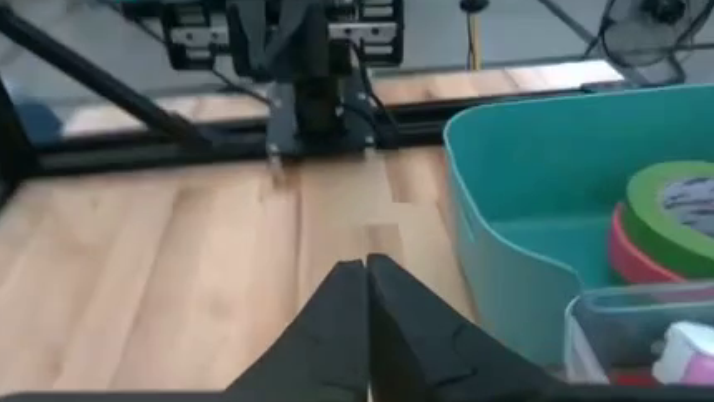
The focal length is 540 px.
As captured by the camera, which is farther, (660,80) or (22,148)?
(660,80)

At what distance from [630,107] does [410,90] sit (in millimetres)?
314

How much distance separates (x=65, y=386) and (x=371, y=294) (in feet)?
1.290

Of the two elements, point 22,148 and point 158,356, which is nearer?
point 158,356

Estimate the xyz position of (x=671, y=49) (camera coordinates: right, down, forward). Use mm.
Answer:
(1387, -675, 2470)

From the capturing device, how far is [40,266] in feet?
1.618

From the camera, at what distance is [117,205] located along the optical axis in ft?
1.862

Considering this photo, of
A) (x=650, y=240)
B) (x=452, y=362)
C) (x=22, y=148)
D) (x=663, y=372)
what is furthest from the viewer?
(x=22, y=148)

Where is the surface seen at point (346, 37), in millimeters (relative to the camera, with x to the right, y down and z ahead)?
(-9, -123, 403)

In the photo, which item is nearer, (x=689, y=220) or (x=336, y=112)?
(x=689, y=220)

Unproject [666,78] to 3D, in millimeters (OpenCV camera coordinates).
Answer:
(1390, -552, 2518)

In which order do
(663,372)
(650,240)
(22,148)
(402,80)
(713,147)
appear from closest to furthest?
(663,372)
(650,240)
(713,147)
(22,148)
(402,80)

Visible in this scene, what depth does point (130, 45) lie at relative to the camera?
2993mm

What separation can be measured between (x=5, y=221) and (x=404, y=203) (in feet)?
1.401

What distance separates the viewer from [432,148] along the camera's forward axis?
619 millimetres

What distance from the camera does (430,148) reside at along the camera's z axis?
61.9 centimetres

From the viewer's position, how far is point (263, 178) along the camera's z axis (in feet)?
1.936

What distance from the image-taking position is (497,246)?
325 mm

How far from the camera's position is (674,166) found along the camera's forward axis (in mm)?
437

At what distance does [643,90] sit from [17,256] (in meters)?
0.587

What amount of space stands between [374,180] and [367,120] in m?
0.072

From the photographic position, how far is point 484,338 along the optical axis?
0.073 m

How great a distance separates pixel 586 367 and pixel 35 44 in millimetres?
564
